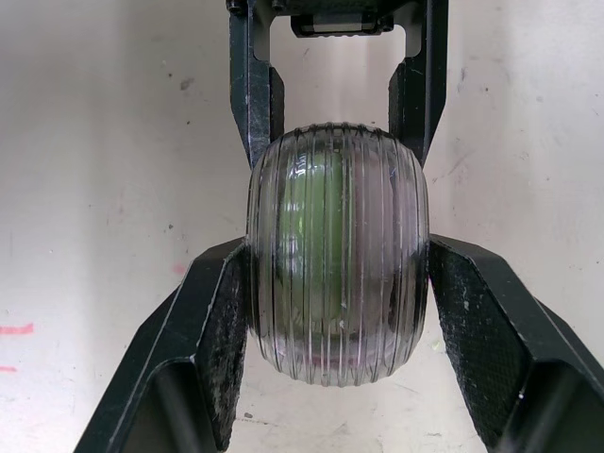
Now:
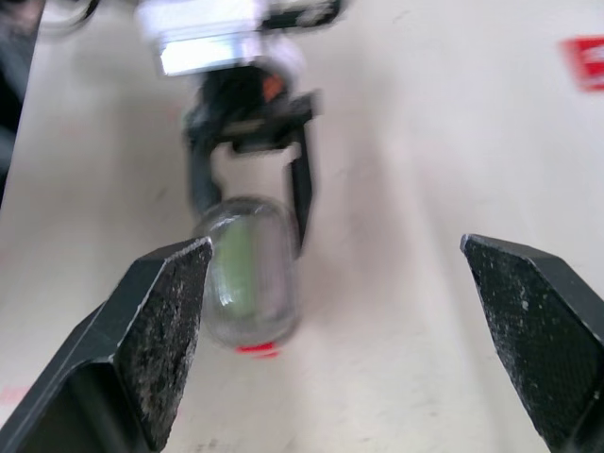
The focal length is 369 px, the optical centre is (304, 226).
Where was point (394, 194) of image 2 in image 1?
[520, 116]
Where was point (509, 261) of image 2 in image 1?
on the gripper
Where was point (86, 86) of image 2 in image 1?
out of view
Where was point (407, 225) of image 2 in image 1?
[531, 163]
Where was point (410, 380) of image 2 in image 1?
hidden
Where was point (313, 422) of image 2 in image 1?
[374, 407]
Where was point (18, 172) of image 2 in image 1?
out of view
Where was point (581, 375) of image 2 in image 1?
on the gripper
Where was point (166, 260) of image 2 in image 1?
on the gripper
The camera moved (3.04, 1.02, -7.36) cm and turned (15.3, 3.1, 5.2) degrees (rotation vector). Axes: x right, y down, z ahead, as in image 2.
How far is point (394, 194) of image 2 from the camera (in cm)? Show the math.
Match in image 1: (520, 116)
Lens distortion: small
Corrected for the turn = (520, 116) rotated by (-15.3, -3.1, -5.2) degrees = (479, 203)
Disparity in x = 479 − 394 = 85 px
Pixels from centre = 479 − 304 = 175 px
Depth = (focal length × move right − pixels from centre × move ahead) / disparity = (369 × 3.04 − 175 × (-7.36)) / 85 = (1121.76 − (-1288)) / 85 = 2409.76 / 85 = 28.4 cm
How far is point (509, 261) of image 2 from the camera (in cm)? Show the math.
Match in image 1: it moves with the camera, so can't triangulate
Estimated depth ≈ 7.9 cm
